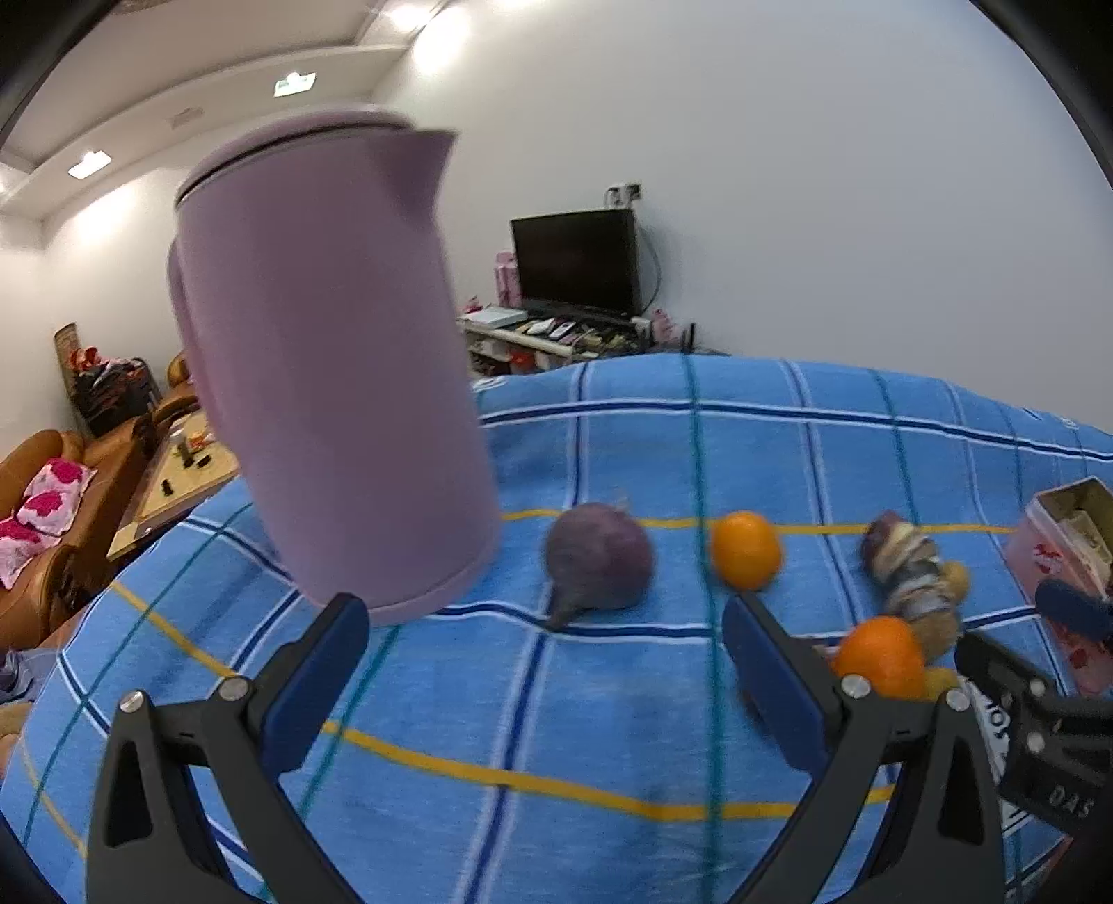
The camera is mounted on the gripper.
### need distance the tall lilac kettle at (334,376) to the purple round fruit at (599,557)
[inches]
4.9 in.

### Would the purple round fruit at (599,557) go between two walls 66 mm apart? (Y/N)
Y.

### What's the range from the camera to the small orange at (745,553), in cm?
18.1 cm.

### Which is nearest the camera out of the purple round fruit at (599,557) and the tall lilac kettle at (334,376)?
The tall lilac kettle.

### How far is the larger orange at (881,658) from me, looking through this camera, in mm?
107 mm.

